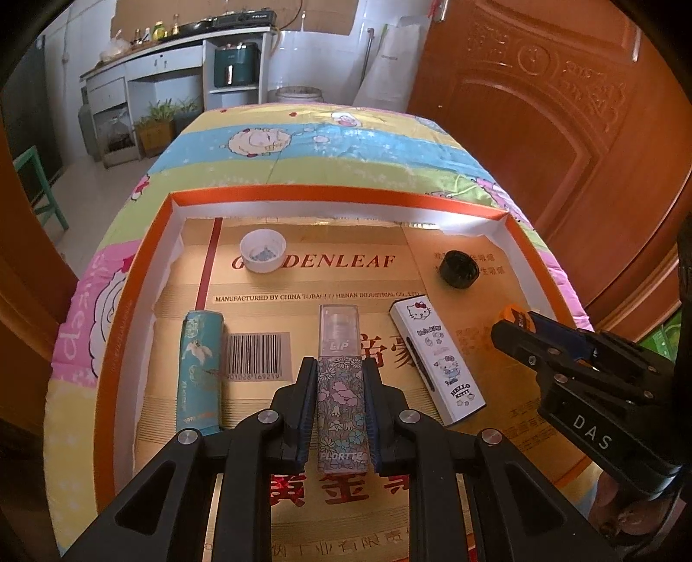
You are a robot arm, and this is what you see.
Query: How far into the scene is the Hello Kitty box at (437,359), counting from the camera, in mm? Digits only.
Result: 135
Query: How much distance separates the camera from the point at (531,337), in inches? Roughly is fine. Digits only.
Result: 5
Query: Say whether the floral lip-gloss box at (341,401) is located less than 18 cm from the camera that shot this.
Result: Yep
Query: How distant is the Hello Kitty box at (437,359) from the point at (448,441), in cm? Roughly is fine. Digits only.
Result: 7
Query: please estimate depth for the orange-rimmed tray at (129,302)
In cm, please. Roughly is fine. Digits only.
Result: 11
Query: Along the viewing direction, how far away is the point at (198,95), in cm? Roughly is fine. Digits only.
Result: 111
